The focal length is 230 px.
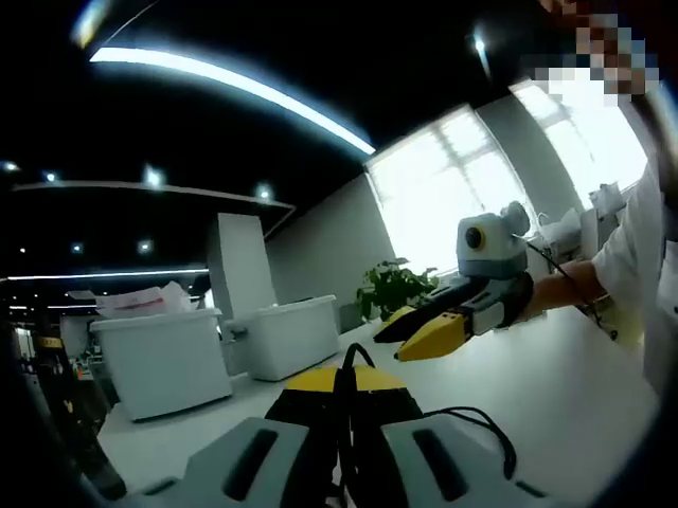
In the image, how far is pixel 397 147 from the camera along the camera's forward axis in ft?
8.836

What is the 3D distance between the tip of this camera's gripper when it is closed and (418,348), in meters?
0.064

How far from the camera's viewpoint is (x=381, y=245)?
288.5 centimetres

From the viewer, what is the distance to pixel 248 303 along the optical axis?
2.663m

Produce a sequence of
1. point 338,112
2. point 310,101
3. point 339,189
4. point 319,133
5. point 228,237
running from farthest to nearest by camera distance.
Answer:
point 339,189
point 228,237
point 319,133
point 338,112
point 310,101

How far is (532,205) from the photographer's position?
1.683m

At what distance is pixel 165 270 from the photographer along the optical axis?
369.4cm

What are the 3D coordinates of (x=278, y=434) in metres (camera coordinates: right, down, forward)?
(-0.020, 0.051, 0.047)

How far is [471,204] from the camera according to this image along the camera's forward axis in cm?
216.3

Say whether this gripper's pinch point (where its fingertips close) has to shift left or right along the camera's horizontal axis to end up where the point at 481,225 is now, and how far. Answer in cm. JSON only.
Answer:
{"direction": "right", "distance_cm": 14.0}

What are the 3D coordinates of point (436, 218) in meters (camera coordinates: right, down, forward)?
(1.060, -0.458, 2.437)

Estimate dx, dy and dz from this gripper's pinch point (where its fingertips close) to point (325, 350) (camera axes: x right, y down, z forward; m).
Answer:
(-0.076, 0.304, 0.670)

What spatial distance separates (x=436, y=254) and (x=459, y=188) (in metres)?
0.818

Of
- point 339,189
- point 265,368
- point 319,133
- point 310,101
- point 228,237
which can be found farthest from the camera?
point 339,189

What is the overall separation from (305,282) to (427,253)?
2.135 m

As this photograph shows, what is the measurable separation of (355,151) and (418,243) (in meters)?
1.593

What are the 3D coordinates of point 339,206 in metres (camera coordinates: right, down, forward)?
(-0.105, -0.771, 3.337)

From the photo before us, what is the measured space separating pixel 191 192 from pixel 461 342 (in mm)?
2984

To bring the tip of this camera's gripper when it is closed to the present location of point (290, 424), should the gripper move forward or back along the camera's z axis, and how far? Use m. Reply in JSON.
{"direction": "back", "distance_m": 0.072}

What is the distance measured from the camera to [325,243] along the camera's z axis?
349.7 centimetres

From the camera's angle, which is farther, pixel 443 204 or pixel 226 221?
pixel 226 221

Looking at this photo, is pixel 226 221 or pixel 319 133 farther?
pixel 226 221

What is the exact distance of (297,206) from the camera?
3776mm

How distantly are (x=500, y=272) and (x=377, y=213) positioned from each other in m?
2.820

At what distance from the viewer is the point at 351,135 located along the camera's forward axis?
84.29 inches

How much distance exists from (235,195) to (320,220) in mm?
1423

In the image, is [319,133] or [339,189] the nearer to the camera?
[319,133]
